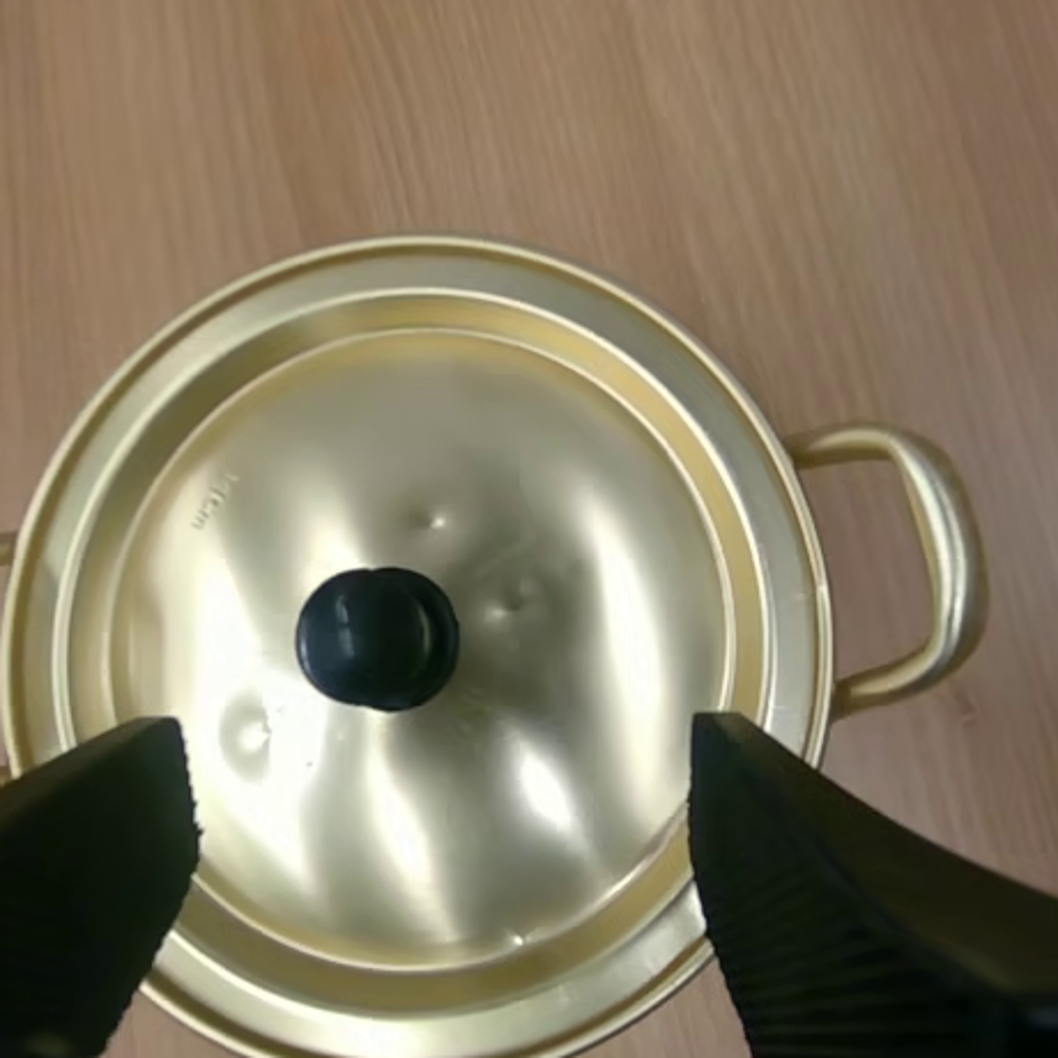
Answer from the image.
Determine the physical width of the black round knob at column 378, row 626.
That'd be about 3 cm.
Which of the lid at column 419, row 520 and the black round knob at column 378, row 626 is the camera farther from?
The lid is the more distant one.
